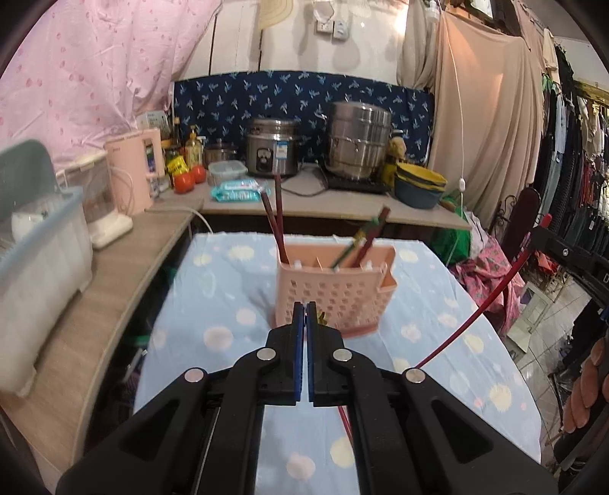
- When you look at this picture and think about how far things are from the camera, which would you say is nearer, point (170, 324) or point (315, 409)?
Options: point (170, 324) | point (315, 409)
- point (315, 409)
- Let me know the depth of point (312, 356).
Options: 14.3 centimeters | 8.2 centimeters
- 8.2 centimeters
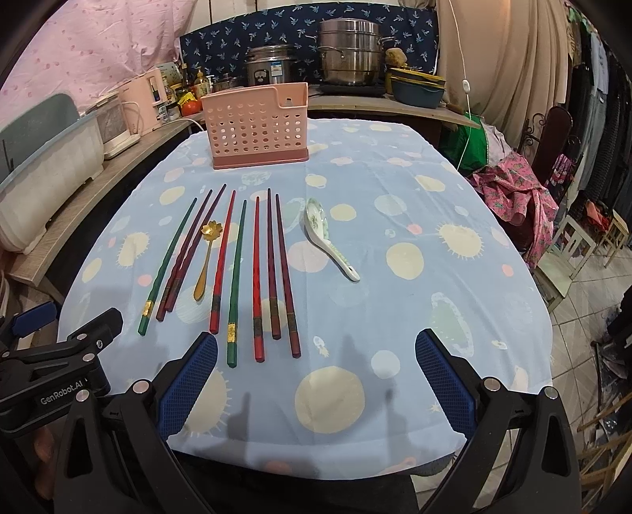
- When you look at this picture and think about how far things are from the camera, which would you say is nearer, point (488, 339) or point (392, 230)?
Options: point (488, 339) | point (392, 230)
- point (488, 339)
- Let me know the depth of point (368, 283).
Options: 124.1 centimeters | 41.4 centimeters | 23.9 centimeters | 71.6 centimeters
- 23.9 centimeters
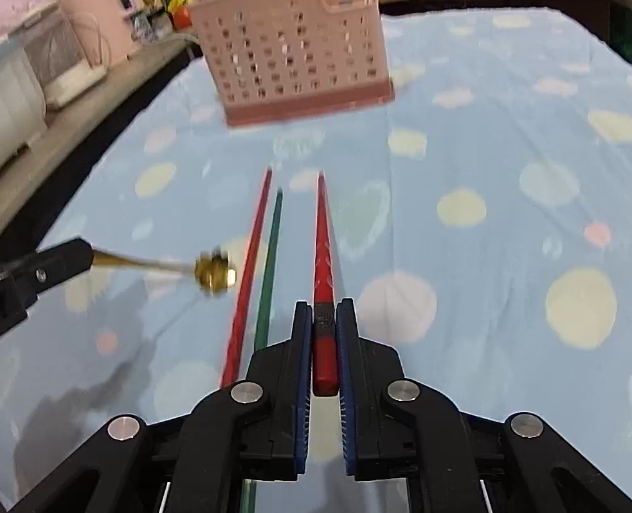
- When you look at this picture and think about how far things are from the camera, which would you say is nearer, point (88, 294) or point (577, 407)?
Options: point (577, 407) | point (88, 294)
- point (577, 407)
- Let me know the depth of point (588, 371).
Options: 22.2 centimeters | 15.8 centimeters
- 15.8 centimeters
